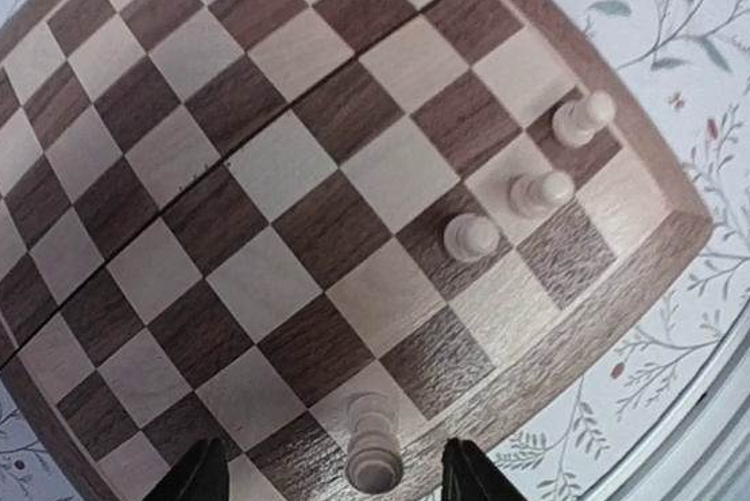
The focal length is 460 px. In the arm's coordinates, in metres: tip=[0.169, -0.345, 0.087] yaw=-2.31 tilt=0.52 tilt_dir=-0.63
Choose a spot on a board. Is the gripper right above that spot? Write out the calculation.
Board: at (310, 182)
Where the gripper would land: (345, 391)
Error right in the image ≈ -0.012 m
Error up in the image ≈ 0.072 m
Image right, in the arm's axes = (cos(yaw), sin(yaw)) = (cos(-2.31), sin(-2.31)) = (-0.674, -0.739)
Image up, in the arm's axes = (-sin(yaw), cos(yaw)) = (0.739, -0.674)
Move = error right * image right + error up * image up = -0.012 * (-0.674, -0.739) + 0.072 * (0.739, -0.674) = (0.061, -0.040) m
Goal = tip + move = (0.169, -0.345) + (0.061, -0.040) = (0.230, -0.385) m
Distance to move = sqrt(0.061^2 + (-0.040)^2) = 0.073 m
Lined up (within 0.02 m)? 0.073 >= 0.02, so no
